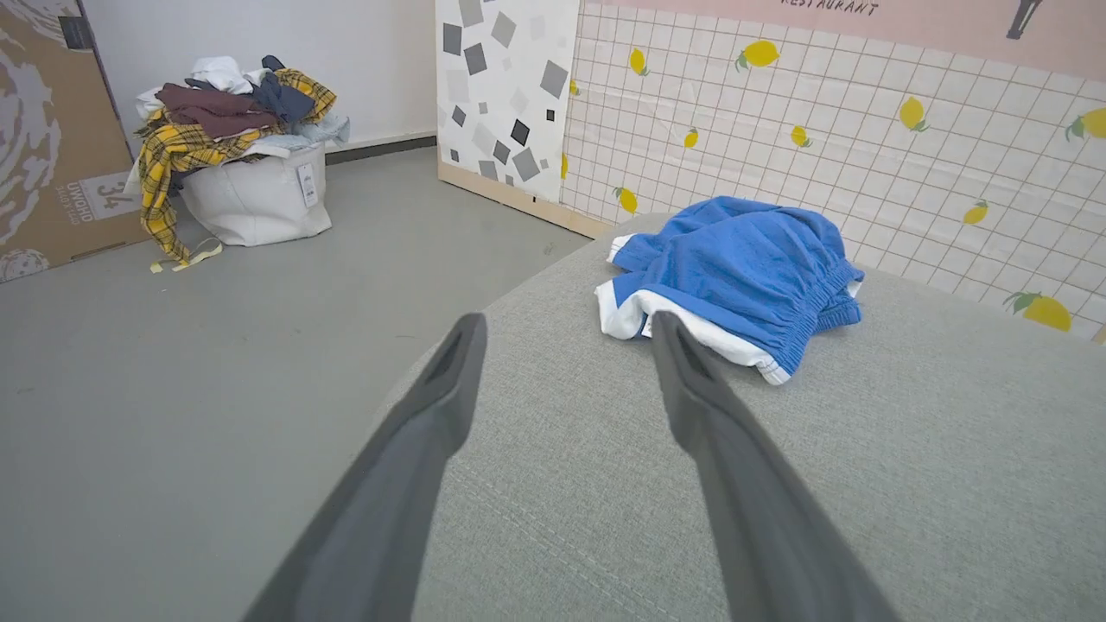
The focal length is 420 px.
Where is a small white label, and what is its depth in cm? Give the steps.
Pixel: (305, 169)
Edges: (304, 164), (310, 206)
Apparent span = √((310 - 304)² + (206 - 164)²) = 42 px
Physical span ≈ 10.9 cm
Distance from the camera = focal length × physical span / apparent span = 420 × 10.9 / 42 = 109.0 cm
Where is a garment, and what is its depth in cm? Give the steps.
Pixel: (228, 113)
Edges: (212, 137), (220, 92)
Apparent span = √((220 - 212)² + (137 - 92)²) = 46 px
Physical span ≈ 10.3 cm
Distance from the camera = focal length × physical span / apparent span = 420 × 10.3 / 46 = 94.0 cm
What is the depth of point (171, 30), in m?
1.134
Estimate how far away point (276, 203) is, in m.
1.071
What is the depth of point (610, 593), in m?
0.205
